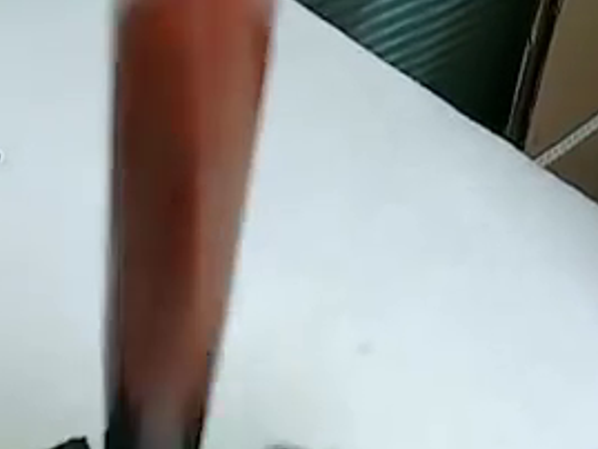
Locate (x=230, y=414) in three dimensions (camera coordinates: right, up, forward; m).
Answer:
(-0.027, -0.077, 0.400)

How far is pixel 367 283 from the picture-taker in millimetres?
463

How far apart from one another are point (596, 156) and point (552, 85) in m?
0.22

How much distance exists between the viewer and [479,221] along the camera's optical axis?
1.647ft

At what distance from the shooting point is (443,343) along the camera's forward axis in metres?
0.45

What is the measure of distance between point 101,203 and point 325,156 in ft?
0.39

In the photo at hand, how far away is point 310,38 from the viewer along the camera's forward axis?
0.59 meters

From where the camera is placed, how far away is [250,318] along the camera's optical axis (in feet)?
1.44

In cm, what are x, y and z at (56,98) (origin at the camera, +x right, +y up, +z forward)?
(-12.8, 6.7, 52.8)

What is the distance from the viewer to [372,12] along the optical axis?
1.06 m

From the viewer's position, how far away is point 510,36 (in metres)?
1.26

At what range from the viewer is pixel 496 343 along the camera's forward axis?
44.9cm

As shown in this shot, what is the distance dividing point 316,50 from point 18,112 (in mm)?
174

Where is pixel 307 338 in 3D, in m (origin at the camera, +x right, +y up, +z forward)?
(0.004, -0.049, 0.435)

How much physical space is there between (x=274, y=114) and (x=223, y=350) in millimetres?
163

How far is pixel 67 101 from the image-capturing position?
1.730 feet
